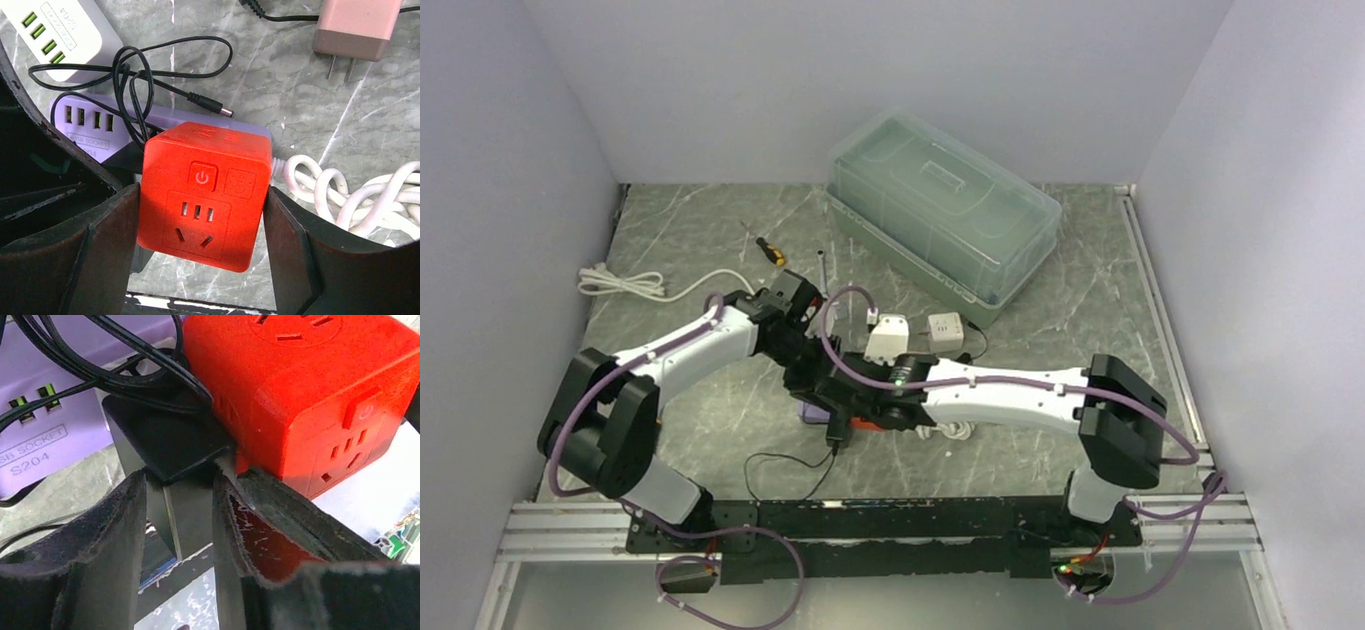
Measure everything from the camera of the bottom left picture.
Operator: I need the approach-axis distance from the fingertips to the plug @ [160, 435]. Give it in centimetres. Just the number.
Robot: 0.6
